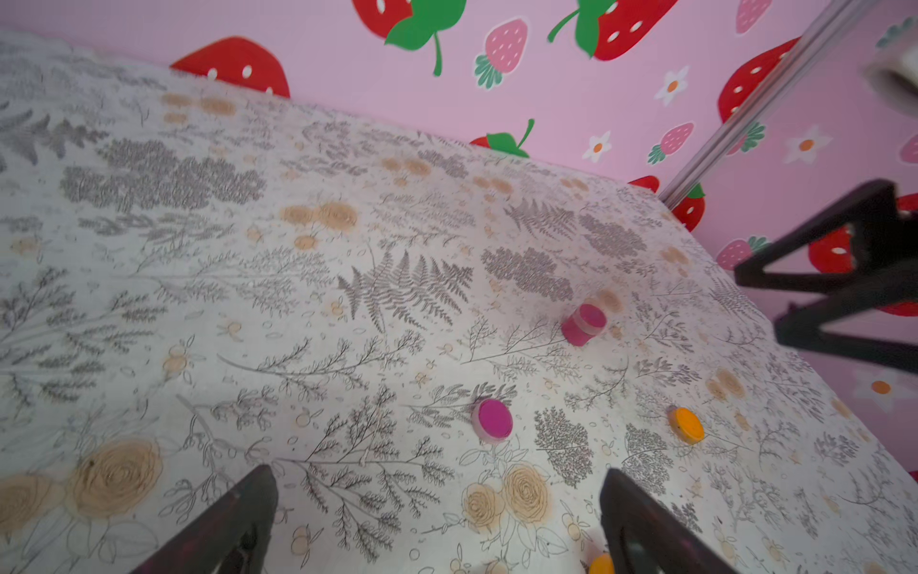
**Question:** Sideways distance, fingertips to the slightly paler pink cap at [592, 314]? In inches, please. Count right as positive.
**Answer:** +5.8

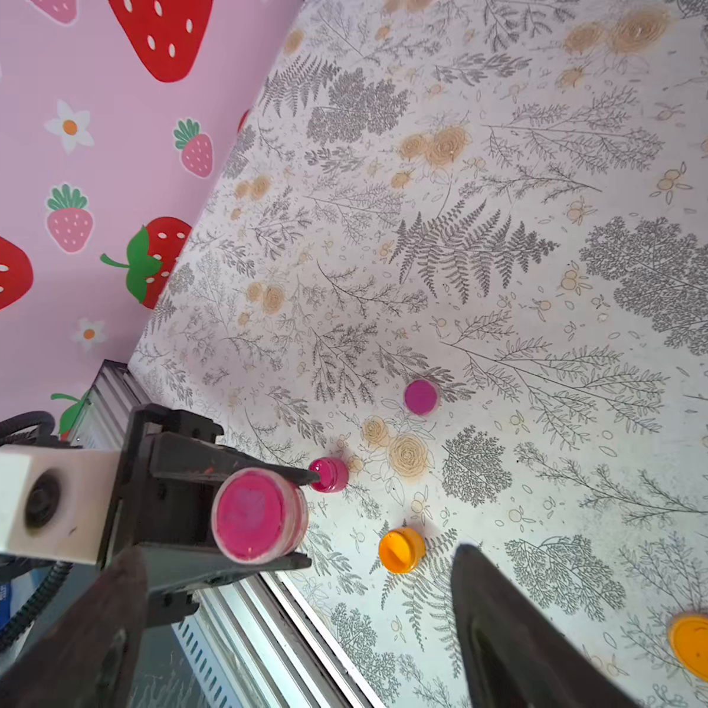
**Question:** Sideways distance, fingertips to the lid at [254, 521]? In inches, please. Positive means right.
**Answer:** -0.7

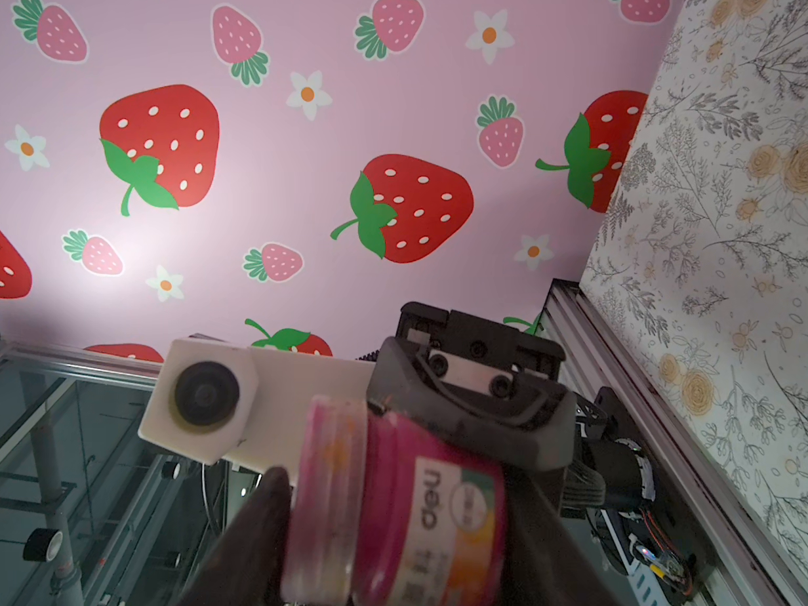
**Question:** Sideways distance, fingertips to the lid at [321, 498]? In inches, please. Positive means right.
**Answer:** -0.5

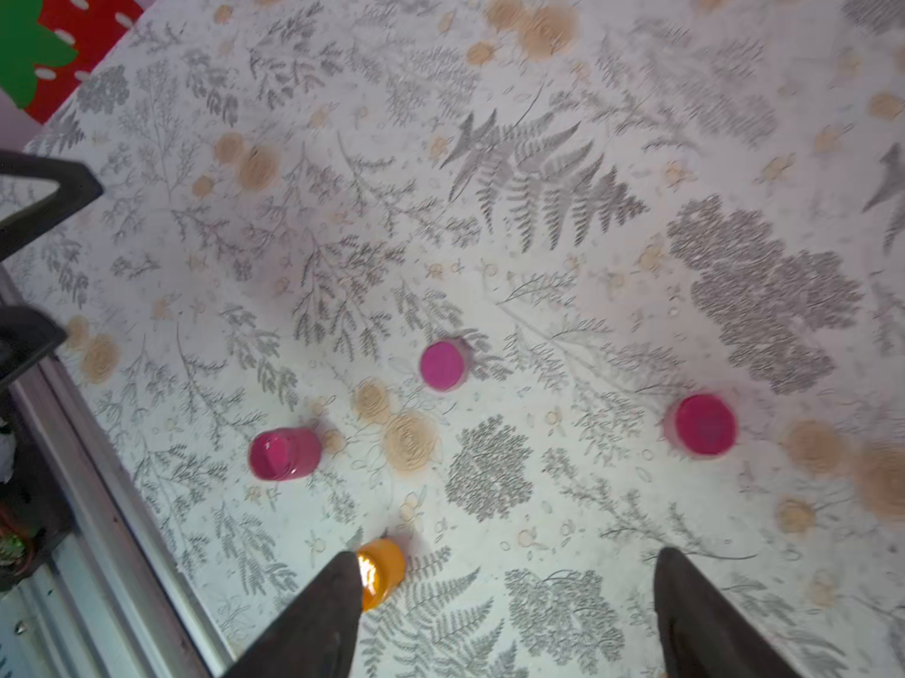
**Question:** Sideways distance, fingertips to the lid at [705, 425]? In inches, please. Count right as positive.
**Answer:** +4.3

